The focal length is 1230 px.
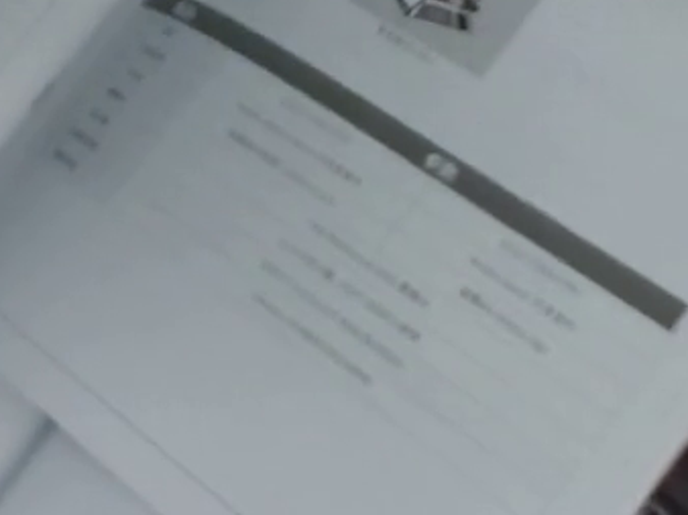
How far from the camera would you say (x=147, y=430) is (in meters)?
0.319

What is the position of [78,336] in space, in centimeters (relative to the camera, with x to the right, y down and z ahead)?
(-7.0, 2.1, 32.5)

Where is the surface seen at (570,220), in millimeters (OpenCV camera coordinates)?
(56, -9, 307)

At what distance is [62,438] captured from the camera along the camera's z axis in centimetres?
32.3

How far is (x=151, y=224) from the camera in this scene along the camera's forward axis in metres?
0.330

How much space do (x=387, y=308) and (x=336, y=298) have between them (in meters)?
0.013

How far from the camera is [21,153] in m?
0.349

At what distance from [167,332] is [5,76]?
97 mm

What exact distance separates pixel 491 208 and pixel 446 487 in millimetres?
71

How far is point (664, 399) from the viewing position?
293 millimetres

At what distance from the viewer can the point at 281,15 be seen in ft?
1.123

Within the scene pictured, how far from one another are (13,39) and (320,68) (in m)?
0.095

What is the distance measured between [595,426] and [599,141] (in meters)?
0.073

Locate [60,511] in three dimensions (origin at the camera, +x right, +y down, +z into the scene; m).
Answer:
(-0.074, 0.066, 0.317)

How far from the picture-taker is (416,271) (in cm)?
30.8

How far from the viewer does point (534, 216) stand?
0.308 metres

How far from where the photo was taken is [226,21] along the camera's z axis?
346mm

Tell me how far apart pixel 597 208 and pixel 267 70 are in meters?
0.097
